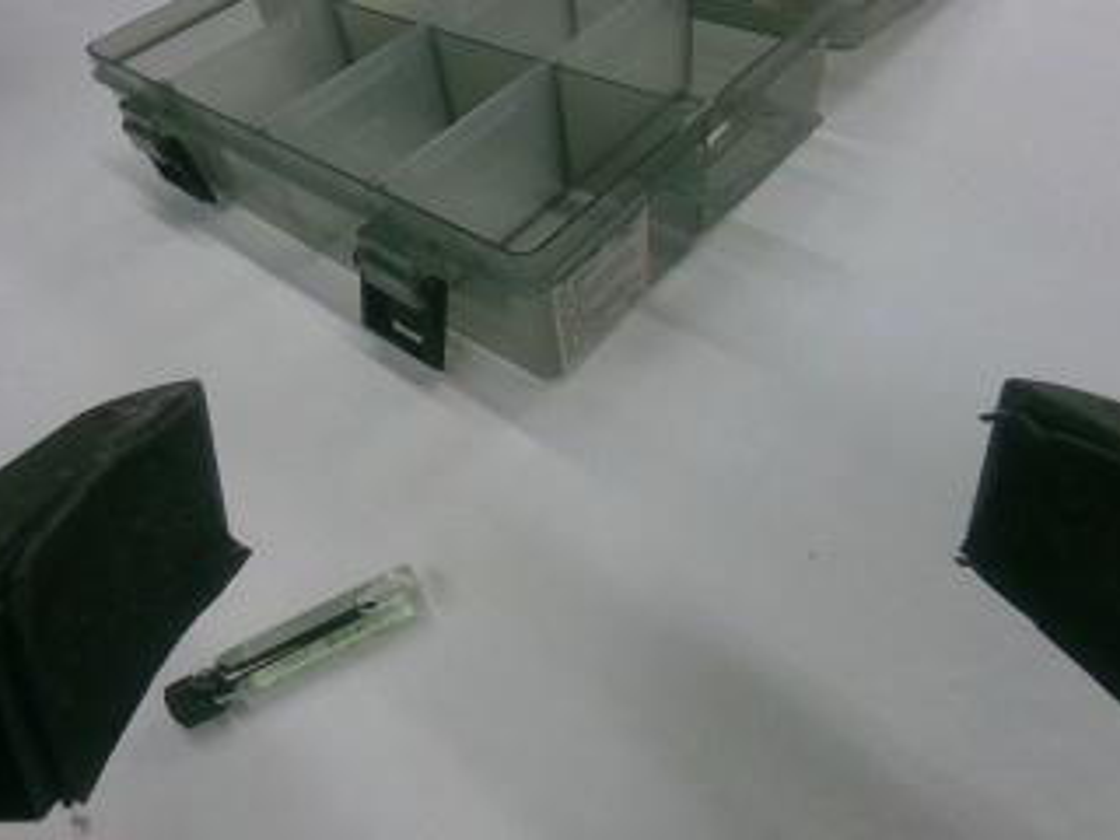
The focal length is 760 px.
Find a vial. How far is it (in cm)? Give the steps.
Location: (299, 645)
Opposite edges: (169, 711), (418, 584)
Apparent size = √((418 - 169)² + (711 - 584)²) = 280 px
True size ≈ 5.2 cm
Depth = focal length · true size / apparent size = 760 · 5.2 / 280 = 14.1 cm
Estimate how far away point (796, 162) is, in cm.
22.6
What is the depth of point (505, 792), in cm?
13.1
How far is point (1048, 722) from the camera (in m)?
0.125
